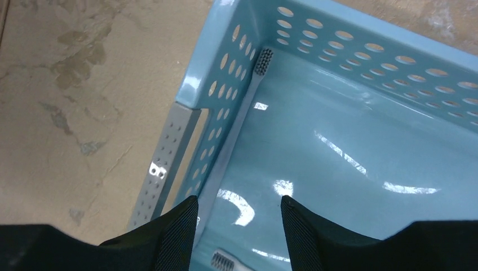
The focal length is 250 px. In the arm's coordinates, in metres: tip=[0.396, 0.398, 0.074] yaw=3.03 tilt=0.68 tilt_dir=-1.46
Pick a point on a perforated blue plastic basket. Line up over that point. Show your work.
Perforated blue plastic basket: pixel (357, 142)
Spot straight below the gripper: (251, 178)
Error right in the image ≈ 0.081 m
Error up in the image ≈ 0.030 m
Image right, in the arm's axes = (cos(yaw), sin(yaw)) = (cos(3.03), sin(3.03)) = (-0.994, 0.111)
Image up, in the arm's axes = (-sin(yaw), cos(yaw)) = (-0.111, -0.994)
Move = error right × image right + error up × image up = 0.081 × (-0.994, 0.111) + 0.030 × (-0.111, -0.994) = (-0.084, -0.021) m
Target = tip + move = (0.396, 0.398) + (-0.084, -0.021) = (0.312, 0.377) m
Length of the move = √((-0.084)² + (-0.021)²) = 0.087 m
Lined up to begin with (within 0.02 m)? 0.087 ≥ 0.02, so no
